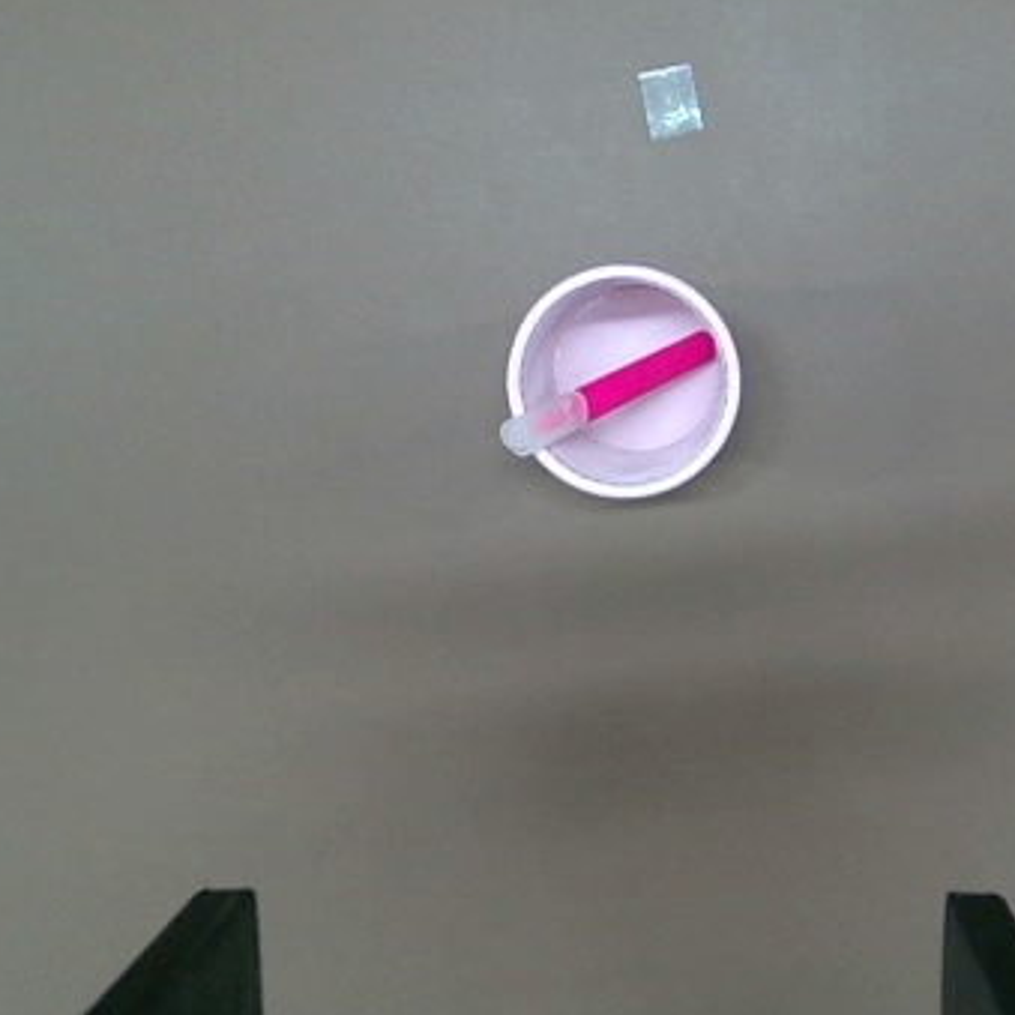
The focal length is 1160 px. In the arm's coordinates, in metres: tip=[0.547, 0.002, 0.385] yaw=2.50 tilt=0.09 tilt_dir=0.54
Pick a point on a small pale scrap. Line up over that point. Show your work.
Small pale scrap: pixel (672, 103)
Spot straight below the gripper: (686, 471)
Offset right in the picture: about -0.002 m
Offset up in the picture: about 0.167 m
Picture right, in the arm's axes = (cos(yaw), sin(yaw)) = (cos(2.50), sin(2.50)) = (-0.801, 0.598)
Picture up, in the arm's axes = (-sin(yaw), cos(yaw)) = (-0.598, -0.801)
Move = offset right * picture right + offset up * picture up = -0.002 * (-0.801, 0.598) + 0.167 * (-0.598, -0.801) = (-0.098, -0.135) m
Goal = tip + move = (0.547, 0.002) + (-0.098, -0.135) = (0.449, -0.133) m
Length of the move = sqrt((-0.098)^2 + (-0.135)^2) = 0.167 m
Lined up before the move (within 0.02 m)? 0.167 >= 0.02, so no
